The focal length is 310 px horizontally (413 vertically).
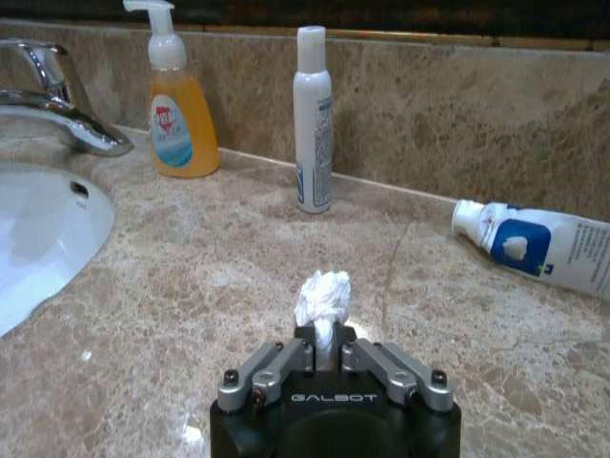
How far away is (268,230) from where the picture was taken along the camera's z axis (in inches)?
12.94

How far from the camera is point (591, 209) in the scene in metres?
0.297

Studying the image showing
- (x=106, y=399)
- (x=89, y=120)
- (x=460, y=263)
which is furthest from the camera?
(x=89, y=120)

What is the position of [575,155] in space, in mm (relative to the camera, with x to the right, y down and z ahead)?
(250, -56, 286)

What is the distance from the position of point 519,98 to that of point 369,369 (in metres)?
0.260

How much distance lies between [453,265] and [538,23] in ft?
0.560

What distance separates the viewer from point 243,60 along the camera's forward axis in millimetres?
401

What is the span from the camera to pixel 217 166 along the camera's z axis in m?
0.430

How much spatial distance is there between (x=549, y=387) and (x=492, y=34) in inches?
8.95

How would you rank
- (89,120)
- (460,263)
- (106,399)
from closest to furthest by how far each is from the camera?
(106,399) → (460,263) → (89,120)

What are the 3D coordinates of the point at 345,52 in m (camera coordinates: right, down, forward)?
(0.043, -0.152, 0.343)

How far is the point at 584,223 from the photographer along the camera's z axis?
0.231 metres

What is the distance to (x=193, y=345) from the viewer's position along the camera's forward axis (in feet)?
0.754

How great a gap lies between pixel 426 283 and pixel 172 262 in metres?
0.234

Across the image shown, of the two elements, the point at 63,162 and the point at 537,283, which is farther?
the point at 63,162

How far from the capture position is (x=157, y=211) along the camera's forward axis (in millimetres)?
364

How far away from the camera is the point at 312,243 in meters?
0.310

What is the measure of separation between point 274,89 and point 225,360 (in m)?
0.274

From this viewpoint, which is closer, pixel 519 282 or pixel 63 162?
pixel 519 282

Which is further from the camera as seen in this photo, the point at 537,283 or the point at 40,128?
the point at 40,128

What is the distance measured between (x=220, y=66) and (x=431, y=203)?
0.303 m

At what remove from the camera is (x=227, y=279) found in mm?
279

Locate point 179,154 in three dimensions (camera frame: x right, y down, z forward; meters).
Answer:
(-0.165, -0.079, 0.399)
